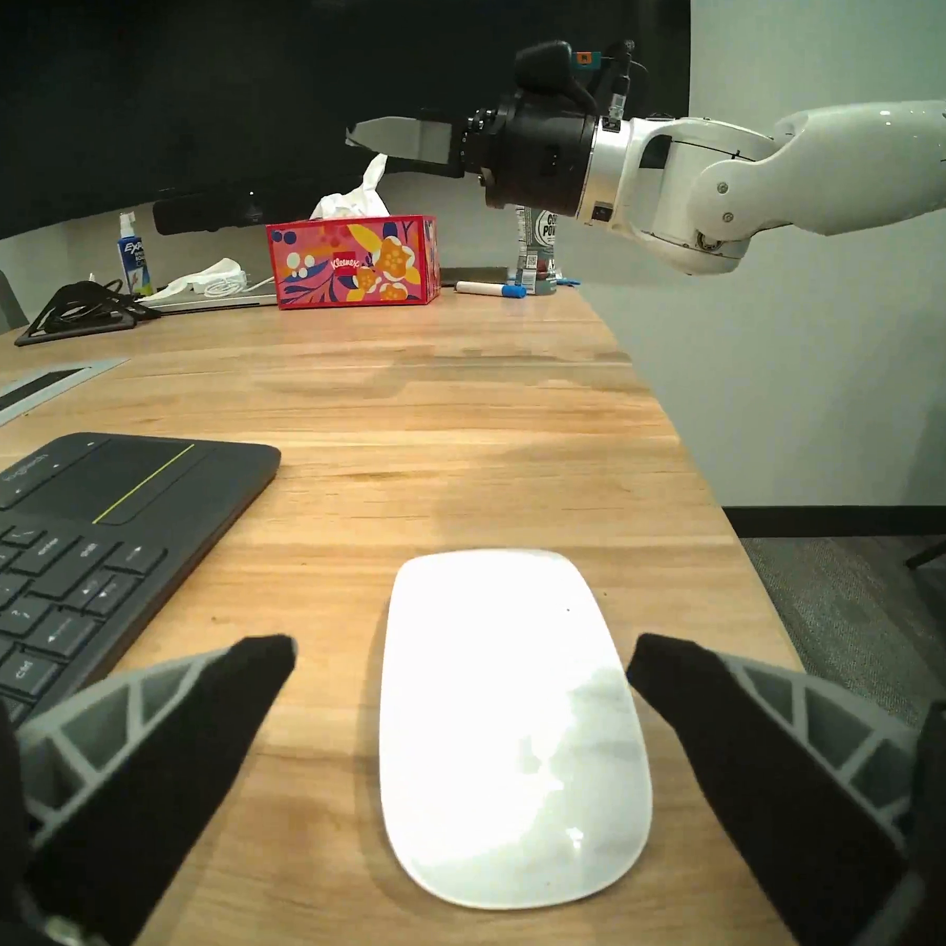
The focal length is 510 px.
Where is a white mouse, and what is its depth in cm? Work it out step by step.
Location: (512, 748)
Opposite edges: (379, 736), (638, 720)
Size in the image = √((638 − 379)² + (736 − 720)²) = 259 px
Physical size ≈ 6.2 cm
Depth = focal length × physical size ÷ size in the image = 510 × 6.2 ÷ 259 = 12.2 cm
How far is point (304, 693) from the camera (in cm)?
13.5
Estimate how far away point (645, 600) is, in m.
0.164
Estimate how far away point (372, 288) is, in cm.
69.6
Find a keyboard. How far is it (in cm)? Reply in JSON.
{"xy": [22, 593], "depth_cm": 14.5}
